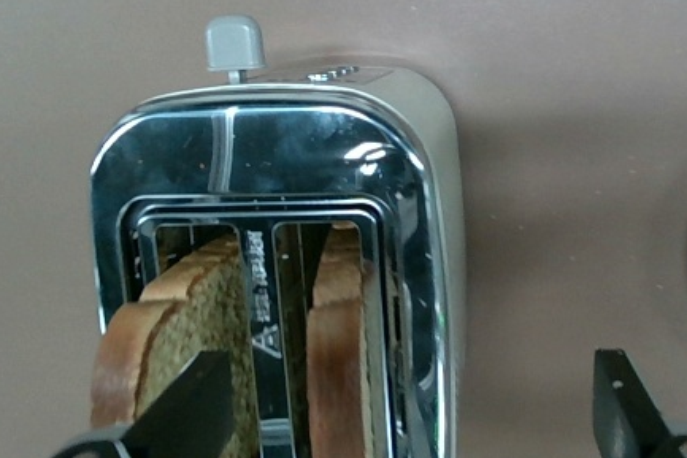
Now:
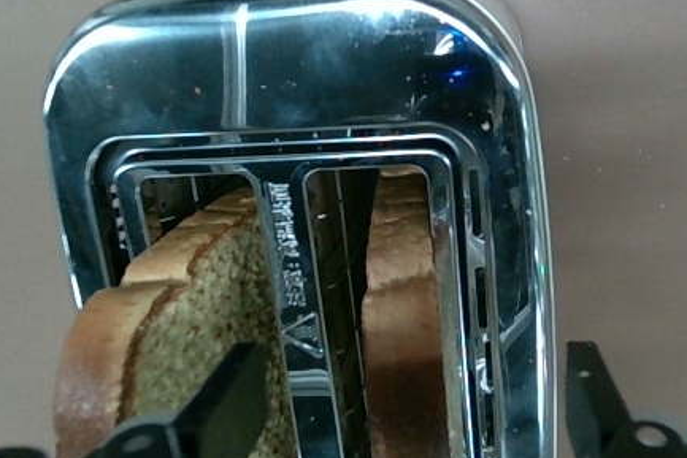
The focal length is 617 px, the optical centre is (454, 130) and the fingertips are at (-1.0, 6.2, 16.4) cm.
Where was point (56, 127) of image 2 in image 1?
[99, 188]
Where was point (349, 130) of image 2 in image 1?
[306, 196]
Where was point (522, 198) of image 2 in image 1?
[424, 246]
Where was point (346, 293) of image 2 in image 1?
[302, 315]
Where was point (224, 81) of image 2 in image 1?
[220, 160]
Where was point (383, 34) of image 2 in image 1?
[330, 132]
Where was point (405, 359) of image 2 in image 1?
[334, 351]
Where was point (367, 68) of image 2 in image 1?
[319, 155]
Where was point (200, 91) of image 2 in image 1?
[204, 166]
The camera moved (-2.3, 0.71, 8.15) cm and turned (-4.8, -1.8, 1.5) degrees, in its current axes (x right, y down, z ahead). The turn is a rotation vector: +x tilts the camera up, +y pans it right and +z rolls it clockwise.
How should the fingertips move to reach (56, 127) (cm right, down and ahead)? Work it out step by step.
Match in image 1: (99, 188)
Lens distortion: small
Corrected for the turn = (99, 188) rotated by (4.8, 1.8, -1.5) degrees = (127, 144)
Parallax in x = 127 − 56 = 71 px
Pixels from centre = 127 − 454 = -327 px
Depth = (focal length × move right − pixels from centre × move ahead) / parallax = (617 × (-2.3) − (-327) × 8.15) / 71 = (-1419.1 − (-2665.05)) / 71 = 1245.95 / 71 = 17.5 cm
Right of the camera = (x − centre x) × depth / focal length = (56 − 454) × 17.5 / 617 = -11.3 cm
Down from the camera = (y − centre y) × depth / focal length = (127 − 130) × 17.5 / 617 = -0.1 cm
From the fingertips = (right, down, depth) − fingertips = (-11.3, -0.1, 17.5) − (-1.0, 6.2, 16.4) = (-10.3, -6.3, 1.1) cm
Between the fingers? no
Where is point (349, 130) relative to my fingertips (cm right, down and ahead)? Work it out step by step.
Match in image 1: (306, 196)
Lens distortion: small, but there's too little parallax to triangulate reliably
Depth ≈ 17.2 cm
Right of the camera = (x − centre x) × depth / focal length = (349 − 454) × 17.2 / 617 = -2.9 cm
Down from the camera = (y − centre y) × depth / focal length = (130 − 130) × 17.2 / 617 = 0.0 cm
From the fingertips = (right, down, depth) − fingertips = (-2.9, 0.0, 17.2) − (-1.0, 6.2, 16.4) = (-1.9, -6.2, 0.8) cm
Between the fingers? no
